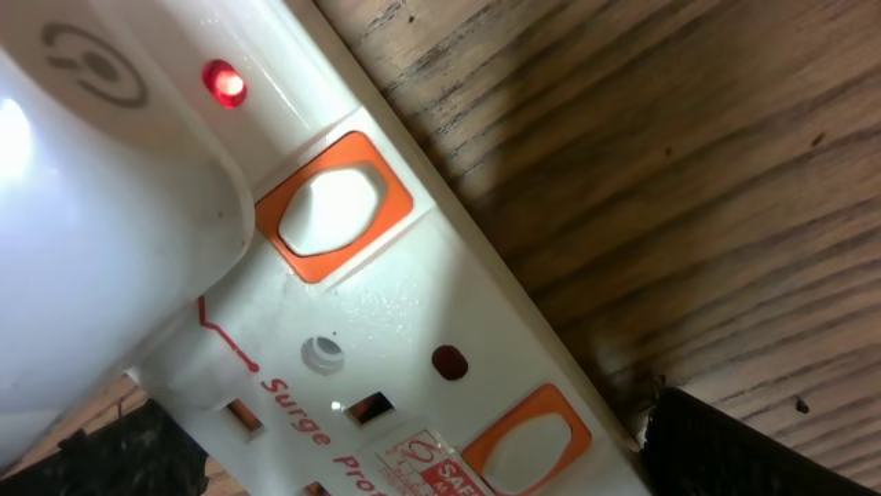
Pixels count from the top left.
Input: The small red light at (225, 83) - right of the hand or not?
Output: no
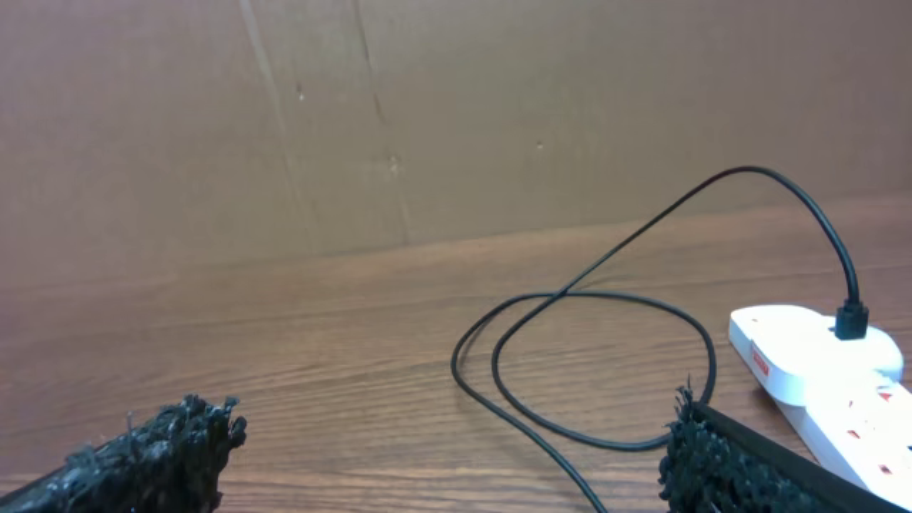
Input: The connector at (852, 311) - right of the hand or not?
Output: yes
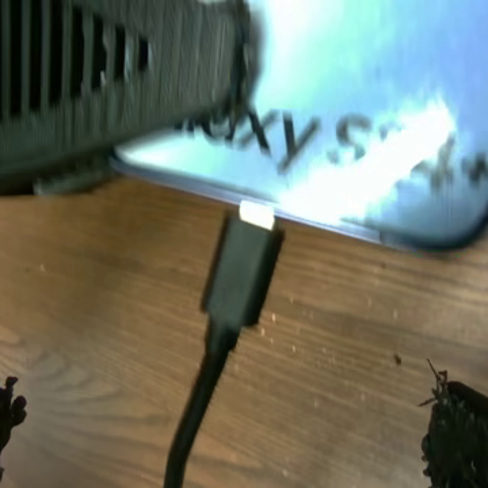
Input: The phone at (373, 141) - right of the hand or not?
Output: yes
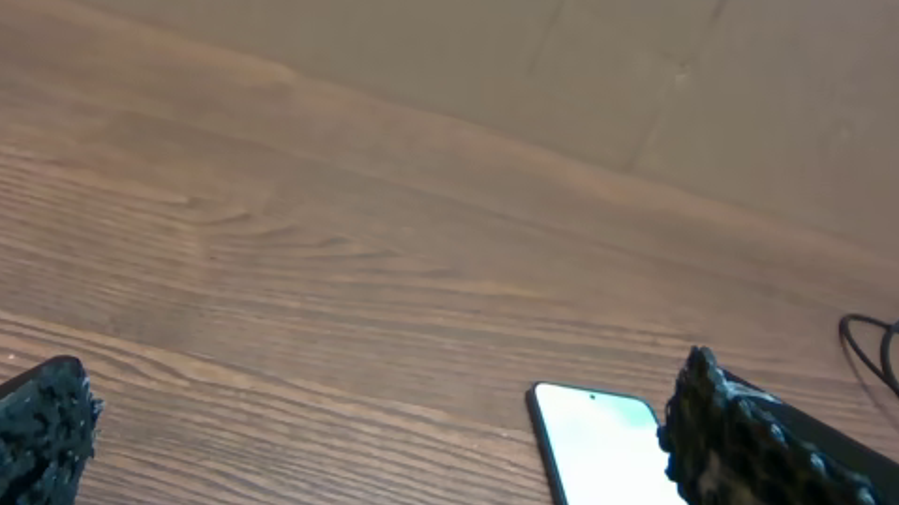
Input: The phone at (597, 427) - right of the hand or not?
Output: yes
